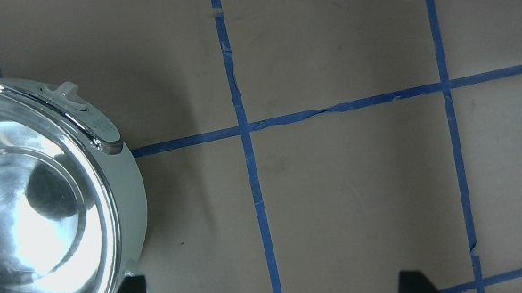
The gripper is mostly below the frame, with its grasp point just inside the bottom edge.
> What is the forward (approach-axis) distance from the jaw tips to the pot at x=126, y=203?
Around 19.2 centimeters.
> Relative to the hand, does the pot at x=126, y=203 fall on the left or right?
Left.
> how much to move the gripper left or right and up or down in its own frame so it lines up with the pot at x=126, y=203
Left by 10.9 centimeters and down by 2.4 centimeters.
